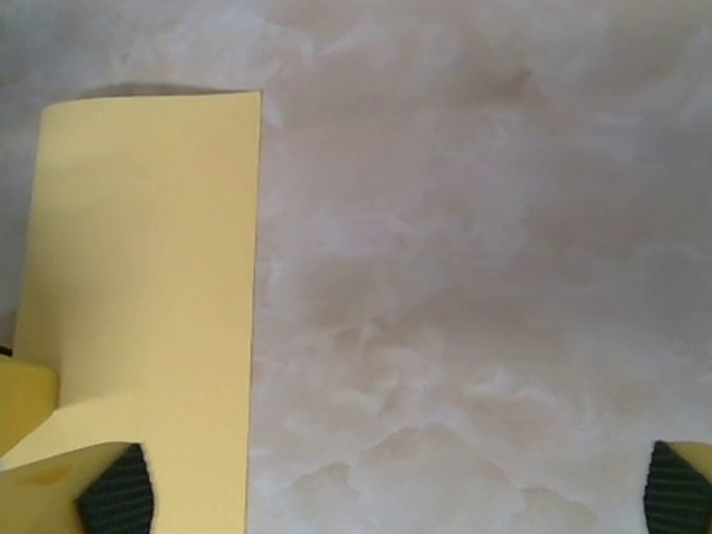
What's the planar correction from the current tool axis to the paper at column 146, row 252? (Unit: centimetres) 9.1 cm to the left and 4.1 cm down.
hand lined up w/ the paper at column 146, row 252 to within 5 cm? Nope.
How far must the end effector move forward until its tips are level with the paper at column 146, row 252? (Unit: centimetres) 14.3 cm.
